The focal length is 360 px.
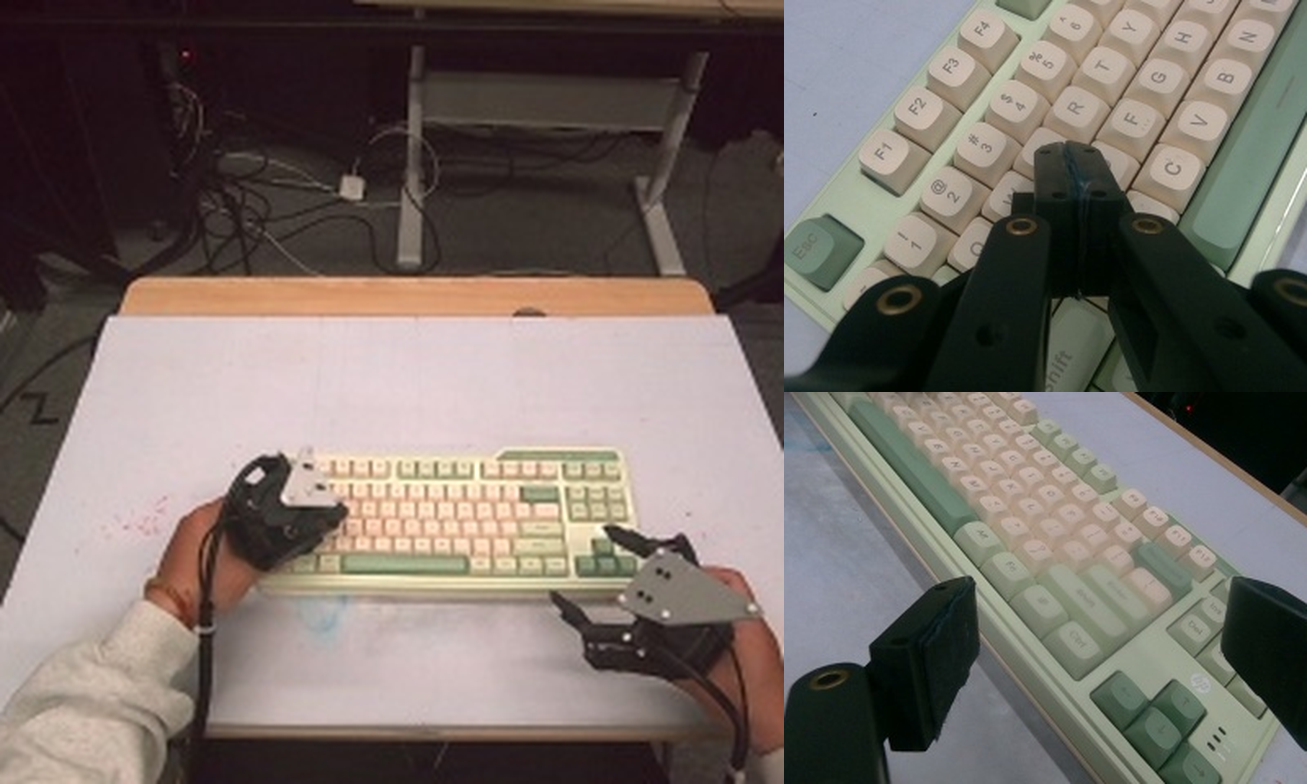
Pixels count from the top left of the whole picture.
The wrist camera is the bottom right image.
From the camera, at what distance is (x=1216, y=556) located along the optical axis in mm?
220

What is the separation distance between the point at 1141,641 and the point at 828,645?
0.134m

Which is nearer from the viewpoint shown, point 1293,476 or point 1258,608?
point 1258,608

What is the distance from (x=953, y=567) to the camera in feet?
0.561

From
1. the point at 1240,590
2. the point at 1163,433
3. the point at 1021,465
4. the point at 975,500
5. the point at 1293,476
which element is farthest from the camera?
the point at 1293,476

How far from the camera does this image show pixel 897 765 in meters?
0.130

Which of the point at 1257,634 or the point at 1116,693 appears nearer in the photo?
the point at 1257,634

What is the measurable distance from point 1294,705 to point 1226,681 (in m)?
0.100

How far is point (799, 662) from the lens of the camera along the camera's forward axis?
0.144 m

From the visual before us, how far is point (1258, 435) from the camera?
1476 millimetres

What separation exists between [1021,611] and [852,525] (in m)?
0.108

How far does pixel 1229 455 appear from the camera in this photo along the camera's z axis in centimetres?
161.7

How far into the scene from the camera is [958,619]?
8.5 centimetres

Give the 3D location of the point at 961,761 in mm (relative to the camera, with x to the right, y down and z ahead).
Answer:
(-31, 66, 136)

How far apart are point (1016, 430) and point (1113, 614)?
15.2 cm

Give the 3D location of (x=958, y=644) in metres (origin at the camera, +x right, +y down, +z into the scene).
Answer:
(-0.020, 0.013, 0.085)

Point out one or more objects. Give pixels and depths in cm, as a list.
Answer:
- keyboard (1054, 532): 19.1 cm

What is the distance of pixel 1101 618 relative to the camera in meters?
0.161
